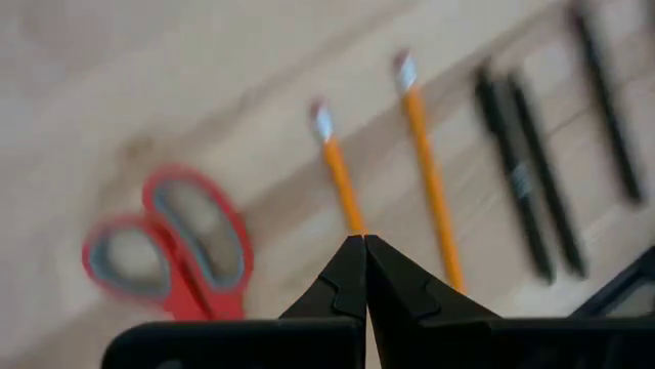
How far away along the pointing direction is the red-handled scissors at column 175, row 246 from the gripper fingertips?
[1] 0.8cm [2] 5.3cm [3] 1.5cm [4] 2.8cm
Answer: [2]
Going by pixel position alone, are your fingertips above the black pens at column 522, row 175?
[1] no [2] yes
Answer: [1]
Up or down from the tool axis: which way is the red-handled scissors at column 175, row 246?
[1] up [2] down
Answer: [2]
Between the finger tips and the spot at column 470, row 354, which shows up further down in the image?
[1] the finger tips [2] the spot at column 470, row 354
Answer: [2]
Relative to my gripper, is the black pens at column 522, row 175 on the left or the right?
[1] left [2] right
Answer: [2]
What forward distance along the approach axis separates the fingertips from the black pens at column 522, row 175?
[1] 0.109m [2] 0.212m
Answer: [1]
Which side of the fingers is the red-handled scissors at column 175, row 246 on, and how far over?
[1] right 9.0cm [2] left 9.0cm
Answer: [2]
